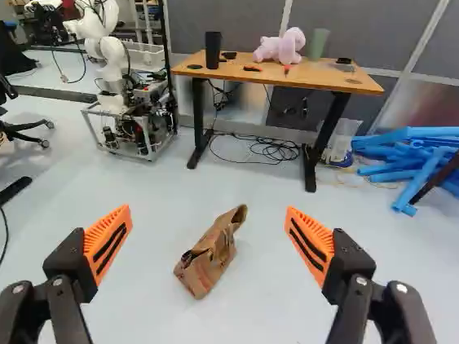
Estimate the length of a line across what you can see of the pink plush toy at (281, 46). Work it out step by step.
Actual size ≈ 26.0 cm
Edges: (258, 46), (304, 46)
Size in the image = 304 − 258 = 46 px
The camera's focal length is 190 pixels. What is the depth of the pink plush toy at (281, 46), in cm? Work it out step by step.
Depth = focal length × actual size / size in the image = 190 × 26.0 / 46 = 107.4 cm
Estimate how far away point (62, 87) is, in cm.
275.4
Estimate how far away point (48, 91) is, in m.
2.655
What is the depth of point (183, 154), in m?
1.616
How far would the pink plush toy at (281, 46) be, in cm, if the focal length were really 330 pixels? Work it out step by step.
Depth = focal length × actual size / size in the image = 330 × 26.0 / 46 = 186.5 cm
